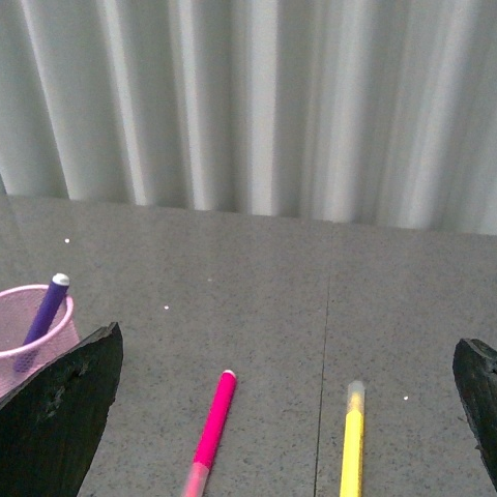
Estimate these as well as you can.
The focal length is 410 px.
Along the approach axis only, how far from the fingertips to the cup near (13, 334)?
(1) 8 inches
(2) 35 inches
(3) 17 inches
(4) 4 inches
(1)
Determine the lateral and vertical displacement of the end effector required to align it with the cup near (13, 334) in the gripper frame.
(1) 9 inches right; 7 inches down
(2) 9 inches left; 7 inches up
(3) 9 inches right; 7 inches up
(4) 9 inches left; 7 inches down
(4)
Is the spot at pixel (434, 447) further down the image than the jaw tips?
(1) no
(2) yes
(2)
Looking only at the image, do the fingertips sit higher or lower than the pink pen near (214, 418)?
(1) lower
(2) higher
(2)
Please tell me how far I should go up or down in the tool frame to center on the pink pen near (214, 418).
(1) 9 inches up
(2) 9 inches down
(2)
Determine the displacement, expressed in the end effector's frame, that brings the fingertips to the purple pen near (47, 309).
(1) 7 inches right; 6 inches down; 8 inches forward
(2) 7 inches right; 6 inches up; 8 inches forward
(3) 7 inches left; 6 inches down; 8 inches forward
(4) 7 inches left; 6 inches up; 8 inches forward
(3)
